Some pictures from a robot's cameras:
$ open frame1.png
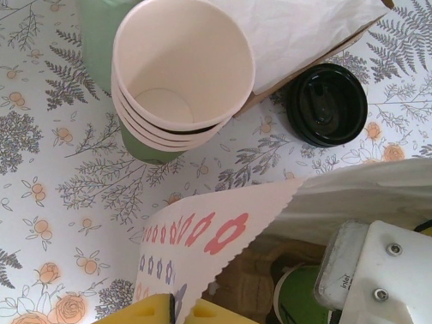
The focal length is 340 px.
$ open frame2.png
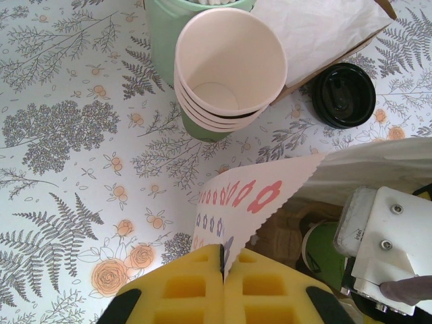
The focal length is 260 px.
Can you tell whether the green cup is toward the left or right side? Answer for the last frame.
right

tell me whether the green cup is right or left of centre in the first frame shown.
right

